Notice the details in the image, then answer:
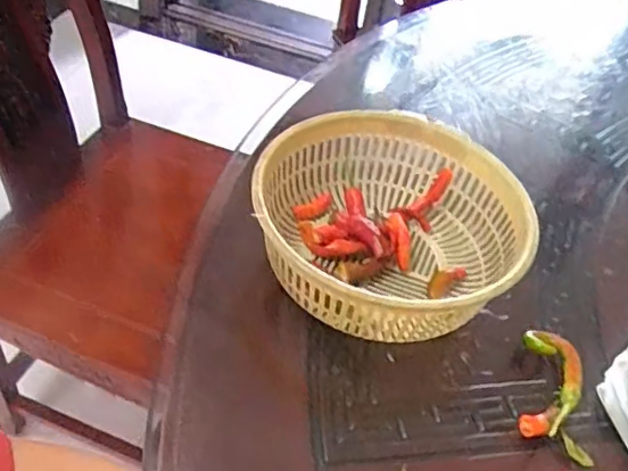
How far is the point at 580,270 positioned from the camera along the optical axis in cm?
54.0

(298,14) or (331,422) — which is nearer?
(331,422)

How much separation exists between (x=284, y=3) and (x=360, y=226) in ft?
7.530

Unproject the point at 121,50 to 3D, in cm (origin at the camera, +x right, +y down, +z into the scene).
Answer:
(-63.4, -60.9, 209.5)

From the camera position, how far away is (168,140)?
111.1cm

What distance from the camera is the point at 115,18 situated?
7.863ft

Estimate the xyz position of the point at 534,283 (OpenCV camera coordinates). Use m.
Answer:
(0.178, 0.039, 0.535)

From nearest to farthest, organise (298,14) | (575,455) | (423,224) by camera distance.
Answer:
(575,455) → (423,224) → (298,14)

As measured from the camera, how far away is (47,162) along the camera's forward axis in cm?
101.0

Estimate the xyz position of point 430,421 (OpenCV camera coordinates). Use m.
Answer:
(0.076, 0.122, 0.429)

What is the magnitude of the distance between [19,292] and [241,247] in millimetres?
523

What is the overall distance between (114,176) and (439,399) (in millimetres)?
763

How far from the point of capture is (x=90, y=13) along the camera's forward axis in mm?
1067

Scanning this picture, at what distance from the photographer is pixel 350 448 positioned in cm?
40.9

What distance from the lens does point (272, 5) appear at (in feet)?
8.391

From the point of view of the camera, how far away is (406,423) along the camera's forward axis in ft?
1.404

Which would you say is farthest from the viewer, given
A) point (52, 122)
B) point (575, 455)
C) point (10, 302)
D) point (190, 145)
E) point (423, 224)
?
point (190, 145)

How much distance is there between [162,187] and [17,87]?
26.0 cm

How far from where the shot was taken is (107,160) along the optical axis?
1.065 m

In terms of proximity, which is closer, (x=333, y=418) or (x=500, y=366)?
(x=333, y=418)

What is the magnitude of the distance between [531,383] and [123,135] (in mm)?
839

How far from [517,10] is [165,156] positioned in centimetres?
58.1

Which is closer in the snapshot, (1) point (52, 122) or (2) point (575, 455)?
(2) point (575, 455)
